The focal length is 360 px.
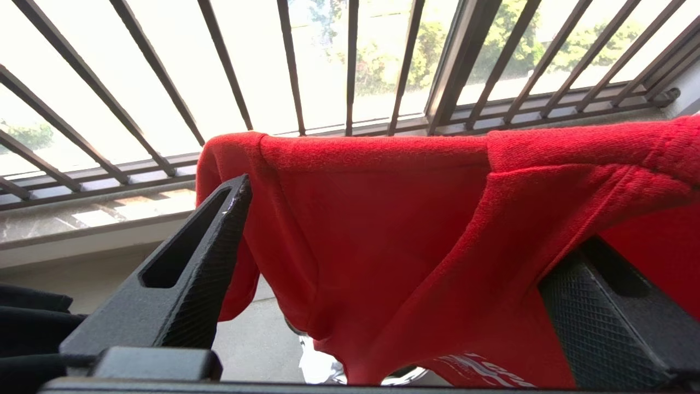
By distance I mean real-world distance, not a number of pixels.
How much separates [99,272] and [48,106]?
2.313 ft

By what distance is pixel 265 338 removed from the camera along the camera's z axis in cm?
118.6

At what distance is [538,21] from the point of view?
0.811 metres

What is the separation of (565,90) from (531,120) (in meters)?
0.140

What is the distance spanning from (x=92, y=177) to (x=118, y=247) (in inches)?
11.68

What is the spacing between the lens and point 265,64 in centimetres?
76.6

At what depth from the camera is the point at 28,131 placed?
0.812m

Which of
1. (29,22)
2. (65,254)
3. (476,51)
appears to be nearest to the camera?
(29,22)

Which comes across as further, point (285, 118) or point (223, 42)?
point (285, 118)

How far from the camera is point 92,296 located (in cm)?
121.7

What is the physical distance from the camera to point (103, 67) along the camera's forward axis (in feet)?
2.270

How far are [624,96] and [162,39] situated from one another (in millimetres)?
1360

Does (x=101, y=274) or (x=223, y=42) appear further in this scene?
(x=101, y=274)

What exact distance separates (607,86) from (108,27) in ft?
4.427

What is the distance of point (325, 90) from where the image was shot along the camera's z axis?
0.873 metres

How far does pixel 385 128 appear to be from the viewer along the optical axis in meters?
1.042

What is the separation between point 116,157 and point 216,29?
1.734 ft

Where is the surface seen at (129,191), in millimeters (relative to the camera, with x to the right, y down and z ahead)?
(-647, -32, 1041)

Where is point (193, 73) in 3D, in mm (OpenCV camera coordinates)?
(-330, -273, 751)

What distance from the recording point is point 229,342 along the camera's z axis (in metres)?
1.177

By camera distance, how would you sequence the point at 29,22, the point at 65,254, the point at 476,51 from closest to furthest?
the point at 29,22
the point at 476,51
the point at 65,254

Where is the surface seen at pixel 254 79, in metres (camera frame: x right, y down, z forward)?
(-0.213, -0.274, 0.793)

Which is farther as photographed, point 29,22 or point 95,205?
point 95,205
